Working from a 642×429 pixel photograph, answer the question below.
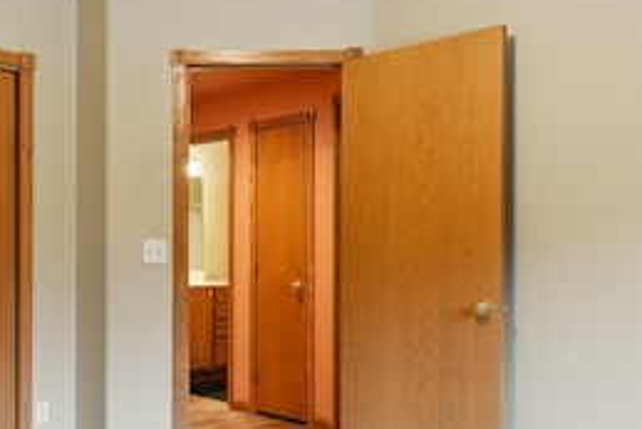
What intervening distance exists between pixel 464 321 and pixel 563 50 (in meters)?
1.08

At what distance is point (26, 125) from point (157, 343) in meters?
1.18

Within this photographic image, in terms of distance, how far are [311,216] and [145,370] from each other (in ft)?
5.95

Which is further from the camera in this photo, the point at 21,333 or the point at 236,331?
the point at 236,331

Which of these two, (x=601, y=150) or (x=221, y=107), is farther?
(x=221, y=107)

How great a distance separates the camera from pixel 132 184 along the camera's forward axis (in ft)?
10.5

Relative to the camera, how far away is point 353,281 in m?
3.25

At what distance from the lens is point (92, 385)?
3.21 metres

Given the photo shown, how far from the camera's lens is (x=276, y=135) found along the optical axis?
16.2ft

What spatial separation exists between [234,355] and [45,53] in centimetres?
273

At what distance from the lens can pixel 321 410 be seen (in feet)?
15.1

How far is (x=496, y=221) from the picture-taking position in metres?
2.85

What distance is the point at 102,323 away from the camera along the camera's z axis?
3.16m

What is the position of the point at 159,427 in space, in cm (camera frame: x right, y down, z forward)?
(-75, 99, 319)

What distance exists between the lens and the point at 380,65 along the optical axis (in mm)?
3174

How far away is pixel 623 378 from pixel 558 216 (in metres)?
0.61

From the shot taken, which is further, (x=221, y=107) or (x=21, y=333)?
(x=221, y=107)

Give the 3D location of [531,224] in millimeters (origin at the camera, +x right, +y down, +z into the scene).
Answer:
(786, 44, 2936)

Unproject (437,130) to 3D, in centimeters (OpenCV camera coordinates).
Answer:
(44, -33, 300)

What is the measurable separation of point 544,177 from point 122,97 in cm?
182

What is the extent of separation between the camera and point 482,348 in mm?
2863
